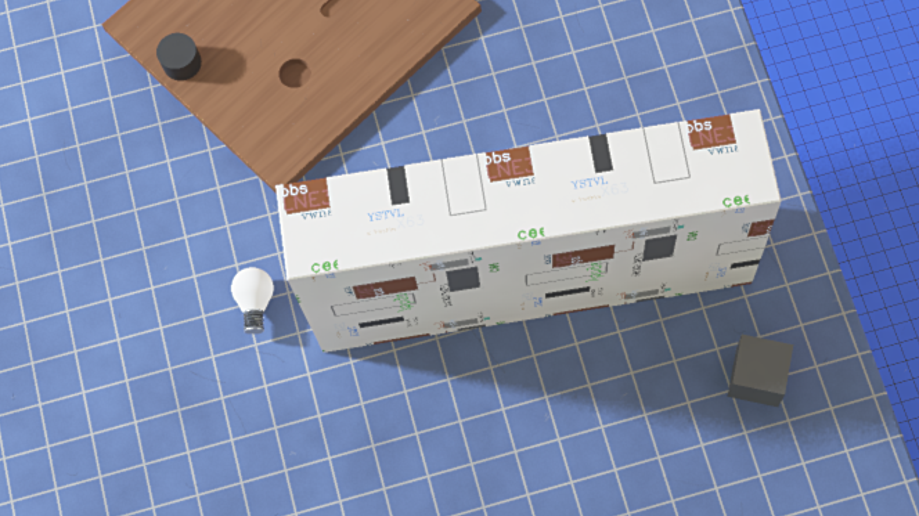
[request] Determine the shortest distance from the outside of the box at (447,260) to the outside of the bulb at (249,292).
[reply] 0.023 metres
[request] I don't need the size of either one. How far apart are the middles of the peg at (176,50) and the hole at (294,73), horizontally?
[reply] 0.070 metres
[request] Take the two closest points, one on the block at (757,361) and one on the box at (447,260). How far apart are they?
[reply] 0.037 metres
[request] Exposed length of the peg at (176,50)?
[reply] 0.017 metres
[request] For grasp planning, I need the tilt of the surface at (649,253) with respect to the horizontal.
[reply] 90 deg
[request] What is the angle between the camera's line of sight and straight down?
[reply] 19 deg
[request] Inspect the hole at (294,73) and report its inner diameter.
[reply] 0.020 metres
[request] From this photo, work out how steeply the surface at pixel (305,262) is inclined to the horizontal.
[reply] 0 deg
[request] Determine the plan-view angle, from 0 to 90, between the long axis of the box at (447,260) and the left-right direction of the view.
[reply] 8 deg
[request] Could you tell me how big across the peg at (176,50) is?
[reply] 0.024 metres
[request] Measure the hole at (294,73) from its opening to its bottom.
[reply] 0.008 metres
